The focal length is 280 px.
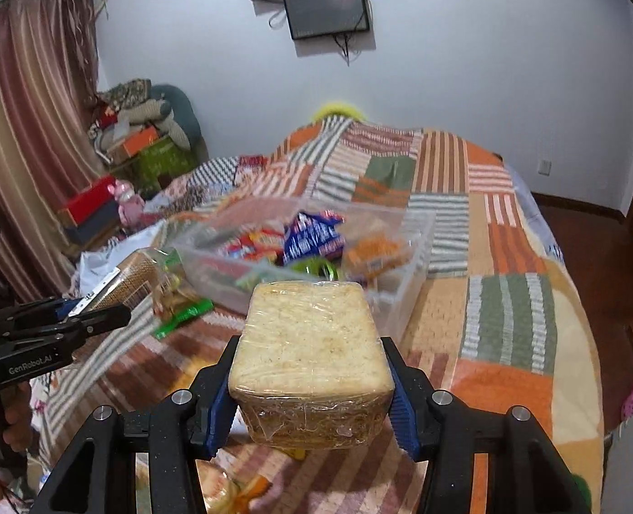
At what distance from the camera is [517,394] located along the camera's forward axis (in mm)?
162

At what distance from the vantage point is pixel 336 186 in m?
0.56

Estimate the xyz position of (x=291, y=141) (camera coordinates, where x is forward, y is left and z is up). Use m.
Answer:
(0.810, 0.075, 0.354)

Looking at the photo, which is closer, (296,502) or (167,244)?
(296,502)

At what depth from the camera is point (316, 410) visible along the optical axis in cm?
8.3

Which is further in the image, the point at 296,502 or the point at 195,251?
the point at 195,251

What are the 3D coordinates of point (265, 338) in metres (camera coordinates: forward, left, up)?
(0.102, 0.019, -0.031)

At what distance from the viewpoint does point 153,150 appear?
52.91 inches

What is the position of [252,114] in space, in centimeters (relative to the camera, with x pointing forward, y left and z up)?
(149.2, 37.5, 85.7)

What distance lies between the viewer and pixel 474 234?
0.39 m

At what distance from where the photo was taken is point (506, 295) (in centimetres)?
23.2

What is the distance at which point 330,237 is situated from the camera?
299mm

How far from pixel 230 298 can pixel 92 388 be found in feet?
0.66

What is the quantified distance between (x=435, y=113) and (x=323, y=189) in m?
1.14

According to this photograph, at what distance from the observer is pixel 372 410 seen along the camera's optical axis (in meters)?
0.09

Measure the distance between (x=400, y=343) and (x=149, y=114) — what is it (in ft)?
5.96

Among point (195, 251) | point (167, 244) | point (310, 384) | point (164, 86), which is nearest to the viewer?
point (310, 384)

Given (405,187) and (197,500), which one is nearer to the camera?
(197,500)

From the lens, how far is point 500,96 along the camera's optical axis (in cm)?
107.3

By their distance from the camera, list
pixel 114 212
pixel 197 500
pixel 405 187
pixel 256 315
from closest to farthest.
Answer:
pixel 197 500
pixel 256 315
pixel 405 187
pixel 114 212

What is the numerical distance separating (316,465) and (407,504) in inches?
2.68

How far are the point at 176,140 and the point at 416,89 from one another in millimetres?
1398

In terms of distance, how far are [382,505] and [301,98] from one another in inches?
64.43
